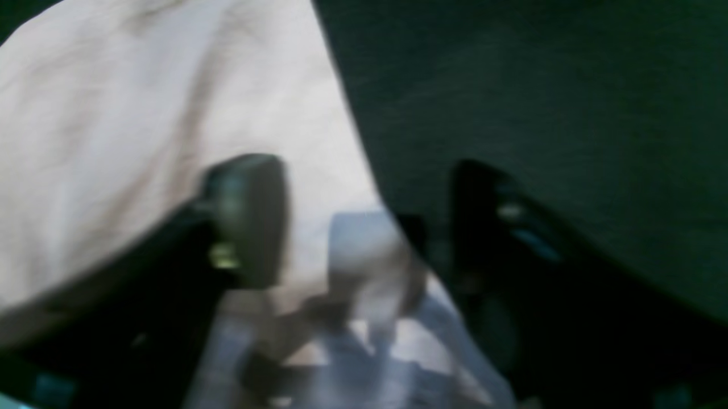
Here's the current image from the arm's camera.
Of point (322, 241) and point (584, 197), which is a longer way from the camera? point (584, 197)
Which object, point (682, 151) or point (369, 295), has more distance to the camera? point (682, 151)
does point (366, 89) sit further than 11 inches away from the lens no
